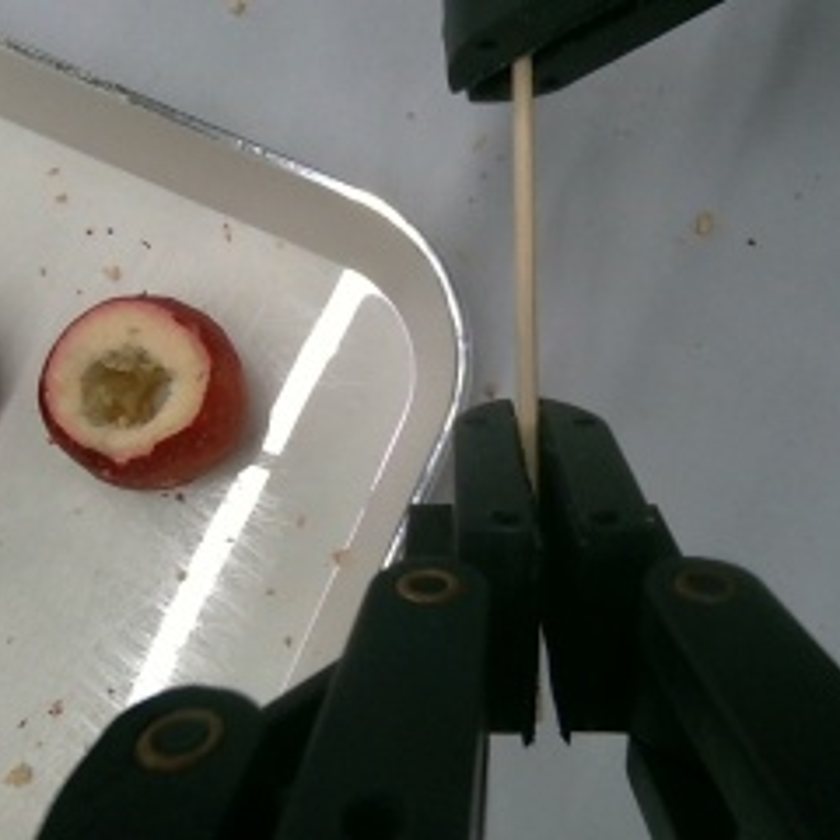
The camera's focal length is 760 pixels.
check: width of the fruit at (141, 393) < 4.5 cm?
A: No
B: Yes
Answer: B: Yes
